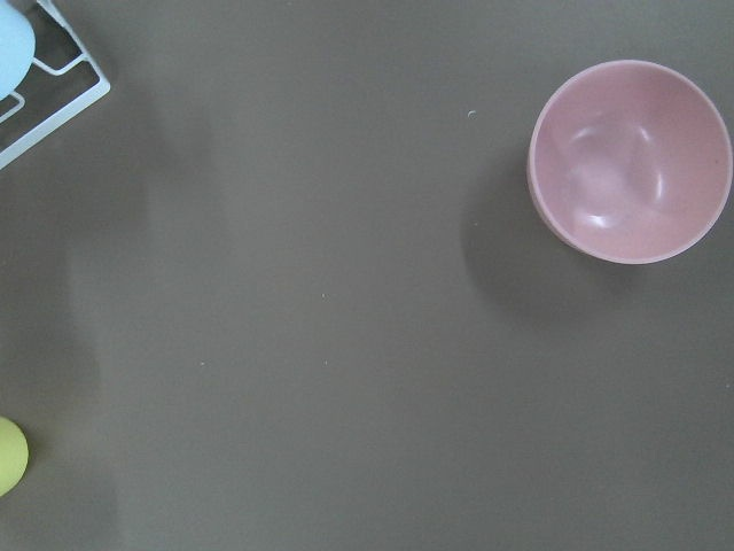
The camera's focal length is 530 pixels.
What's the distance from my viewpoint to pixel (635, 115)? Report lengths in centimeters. 39.7 cm.
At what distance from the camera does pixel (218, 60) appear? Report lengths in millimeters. 413 mm.
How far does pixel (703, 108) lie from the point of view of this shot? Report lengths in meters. 0.360 m.
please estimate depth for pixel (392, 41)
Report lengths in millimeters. 414 mm.
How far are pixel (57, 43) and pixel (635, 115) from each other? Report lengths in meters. 0.443 m.
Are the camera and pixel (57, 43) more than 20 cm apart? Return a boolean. True
